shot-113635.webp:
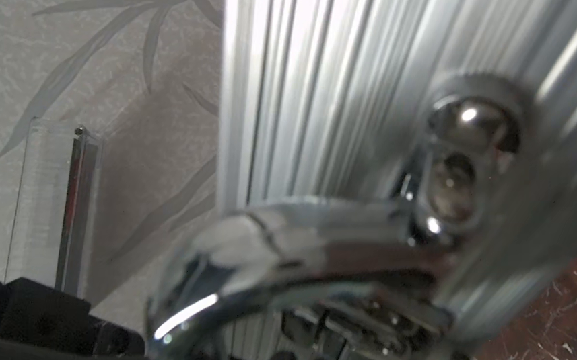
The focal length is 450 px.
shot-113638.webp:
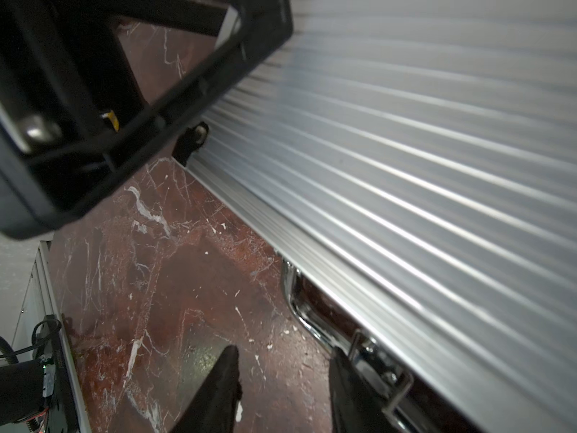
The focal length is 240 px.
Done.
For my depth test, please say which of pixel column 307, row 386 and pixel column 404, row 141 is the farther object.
pixel column 307, row 386

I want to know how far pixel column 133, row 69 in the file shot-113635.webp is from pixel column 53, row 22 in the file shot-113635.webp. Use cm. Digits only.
12.1

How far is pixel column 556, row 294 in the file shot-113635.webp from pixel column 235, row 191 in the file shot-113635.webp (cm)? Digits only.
19.4

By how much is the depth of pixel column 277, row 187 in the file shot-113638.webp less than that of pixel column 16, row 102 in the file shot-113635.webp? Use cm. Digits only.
60.8

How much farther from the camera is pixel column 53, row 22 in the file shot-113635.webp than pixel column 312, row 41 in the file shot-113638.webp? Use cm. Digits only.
61.3

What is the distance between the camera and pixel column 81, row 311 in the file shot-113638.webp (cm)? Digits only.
31.7

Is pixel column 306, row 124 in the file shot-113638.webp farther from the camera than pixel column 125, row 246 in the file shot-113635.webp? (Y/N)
N

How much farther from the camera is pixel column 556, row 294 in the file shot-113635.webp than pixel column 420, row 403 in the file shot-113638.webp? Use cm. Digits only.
11.5

